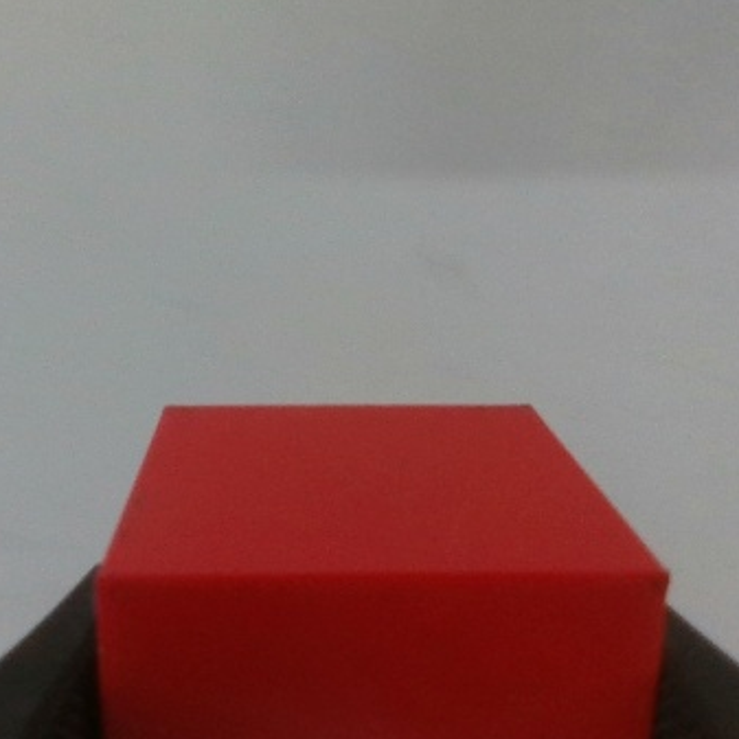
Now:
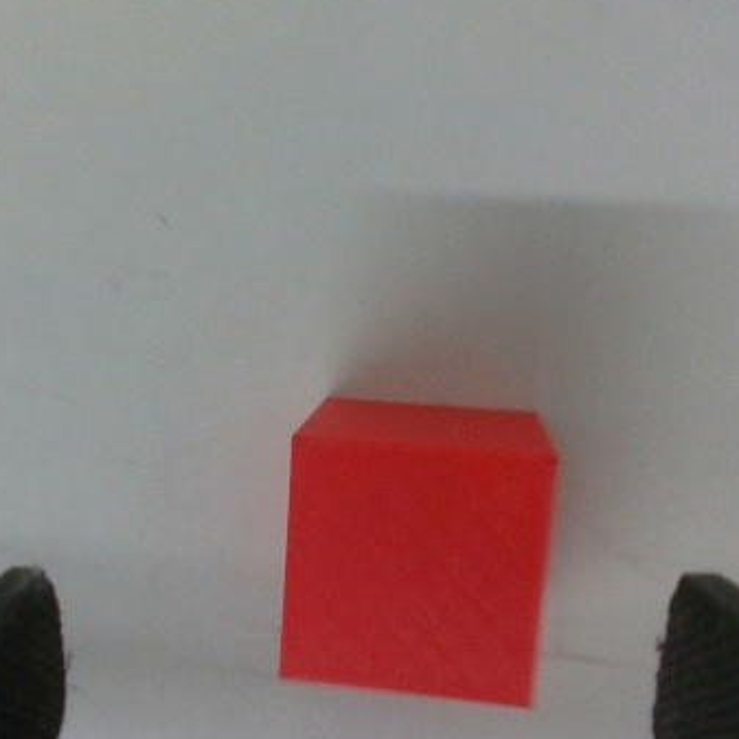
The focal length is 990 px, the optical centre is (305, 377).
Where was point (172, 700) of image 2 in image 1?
out of view
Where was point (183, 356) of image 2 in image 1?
out of view
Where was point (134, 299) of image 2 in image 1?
out of view
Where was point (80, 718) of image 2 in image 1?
out of view
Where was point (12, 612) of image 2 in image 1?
on the gripper
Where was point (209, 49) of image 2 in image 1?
out of view
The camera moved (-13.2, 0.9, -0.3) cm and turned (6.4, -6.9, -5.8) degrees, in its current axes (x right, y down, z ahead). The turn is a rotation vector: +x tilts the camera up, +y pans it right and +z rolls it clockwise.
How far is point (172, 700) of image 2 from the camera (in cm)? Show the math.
Match in image 1: out of view, so can't triangulate
Depth ≈ 26.3 cm
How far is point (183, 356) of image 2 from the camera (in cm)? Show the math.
Match in image 1: out of view, so can't triangulate
Depth ≈ 24.4 cm
